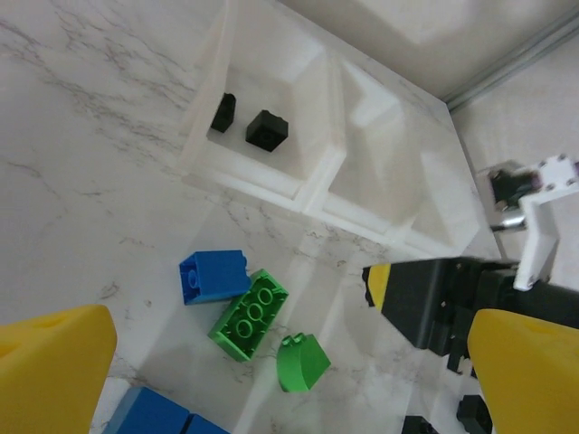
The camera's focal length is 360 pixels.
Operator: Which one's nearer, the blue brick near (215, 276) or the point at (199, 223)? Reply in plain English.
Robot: Between the blue brick near (215, 276) and the point at (199, 223), the lens is nearest to the blue brick near (215, 276).
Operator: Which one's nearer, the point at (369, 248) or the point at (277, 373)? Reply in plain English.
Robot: Between the point at (369, 248) and the point at (277, 373), the lens is nearest to the point at (277, 373).
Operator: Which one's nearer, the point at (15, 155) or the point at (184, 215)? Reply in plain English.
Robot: Between the point at (15, 155) and the point at (184, 215), the lens is nearest to the point at (15, 155).
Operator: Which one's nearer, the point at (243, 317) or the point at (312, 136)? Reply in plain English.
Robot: Between the point at (243, 317) and the point at (312, 136), the lens is nearest to the point at (243, 317).
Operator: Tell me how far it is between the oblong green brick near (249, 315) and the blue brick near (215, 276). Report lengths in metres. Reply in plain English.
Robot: The real-world distance between the oblong green brick near (249, 315) and the blue brick near (215, 276) is approximately 0.042 m.
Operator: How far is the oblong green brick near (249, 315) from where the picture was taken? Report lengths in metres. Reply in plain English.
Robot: Measured from the camera, the oblong green brick near (249, 315) is 0.264 m away.
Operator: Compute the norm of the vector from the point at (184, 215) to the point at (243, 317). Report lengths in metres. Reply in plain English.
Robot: Straight-line distance, the point at (184, 215) to the point at (243, 317): 0.094 m.
